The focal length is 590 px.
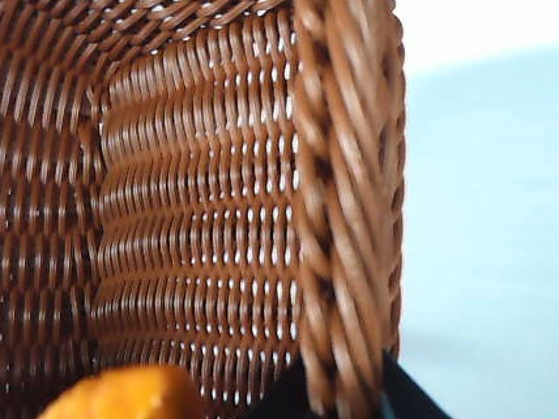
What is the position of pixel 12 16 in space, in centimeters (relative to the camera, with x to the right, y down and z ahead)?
(-9.9, -7.2, 23.8)

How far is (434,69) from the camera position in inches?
14.95

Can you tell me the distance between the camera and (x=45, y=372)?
0.246 meters

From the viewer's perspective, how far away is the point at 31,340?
0.805 ft

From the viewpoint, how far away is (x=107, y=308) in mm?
251

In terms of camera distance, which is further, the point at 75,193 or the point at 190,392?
the point at 75,193

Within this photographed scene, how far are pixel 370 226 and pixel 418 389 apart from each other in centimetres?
3.1

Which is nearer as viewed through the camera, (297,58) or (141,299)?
(297,58)

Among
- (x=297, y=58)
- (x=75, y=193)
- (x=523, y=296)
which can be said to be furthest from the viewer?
(x=523, y=296)

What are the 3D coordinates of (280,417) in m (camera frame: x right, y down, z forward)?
(0.000, 0.033, 0.093)

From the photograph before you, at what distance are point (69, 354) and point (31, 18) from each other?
13.2cm

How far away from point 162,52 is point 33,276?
0.103 meters

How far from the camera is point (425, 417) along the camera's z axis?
0.092m

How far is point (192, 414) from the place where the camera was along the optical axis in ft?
0.570

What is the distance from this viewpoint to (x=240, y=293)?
7.81 inches

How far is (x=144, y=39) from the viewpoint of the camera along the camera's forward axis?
0.785 ft

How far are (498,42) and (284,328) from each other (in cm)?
26.1

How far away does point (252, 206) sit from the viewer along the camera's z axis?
20.0 cm

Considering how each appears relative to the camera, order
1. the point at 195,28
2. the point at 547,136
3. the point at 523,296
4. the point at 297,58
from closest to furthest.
the point at 297,58 → the point at 195,28 → the point at 523,296 → the point at 547,136

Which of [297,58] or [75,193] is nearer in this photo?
[297,58]

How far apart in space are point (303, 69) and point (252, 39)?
109 millimetres

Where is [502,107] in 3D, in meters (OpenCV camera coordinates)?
(0.130, -0.060, 0.337)

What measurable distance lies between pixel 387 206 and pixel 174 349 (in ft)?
0.449
